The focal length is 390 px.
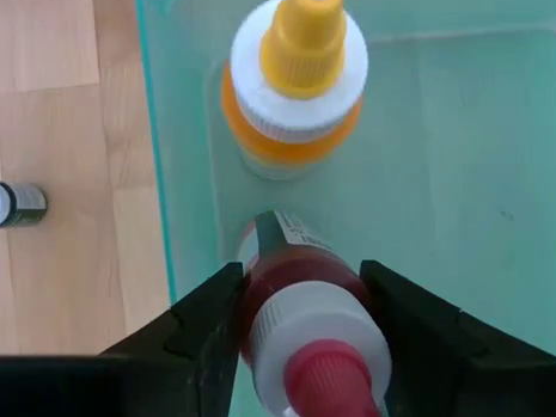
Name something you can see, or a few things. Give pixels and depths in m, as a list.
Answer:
- orange bottle (295,80): 0.068 m
- green tray (554,171): 0.176 m
- red-capped food coloring bottle (310,320): 0.072 m

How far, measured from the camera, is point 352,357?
7.0 cm

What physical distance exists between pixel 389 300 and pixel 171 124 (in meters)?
0.125

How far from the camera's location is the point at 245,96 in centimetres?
7.4

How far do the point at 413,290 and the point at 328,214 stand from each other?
8.9 cm

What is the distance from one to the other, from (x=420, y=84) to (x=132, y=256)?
0.488ft

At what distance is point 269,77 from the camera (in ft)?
0.230

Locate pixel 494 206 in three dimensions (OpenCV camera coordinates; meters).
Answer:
(0.097, -0.001, 0.175)

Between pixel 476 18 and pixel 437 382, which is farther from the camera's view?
pixel 476 18

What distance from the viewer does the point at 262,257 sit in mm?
101

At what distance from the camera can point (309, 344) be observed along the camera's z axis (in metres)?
0.072

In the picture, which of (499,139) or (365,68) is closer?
(365,68)

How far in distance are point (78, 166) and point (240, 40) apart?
124 mm

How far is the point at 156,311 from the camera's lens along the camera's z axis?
0.551 feet

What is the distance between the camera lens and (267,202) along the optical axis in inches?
6.71

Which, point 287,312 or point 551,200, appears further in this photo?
point 551,200

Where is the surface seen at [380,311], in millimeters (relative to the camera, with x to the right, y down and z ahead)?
(23, 23, 86)

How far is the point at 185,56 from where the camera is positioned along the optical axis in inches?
6.68
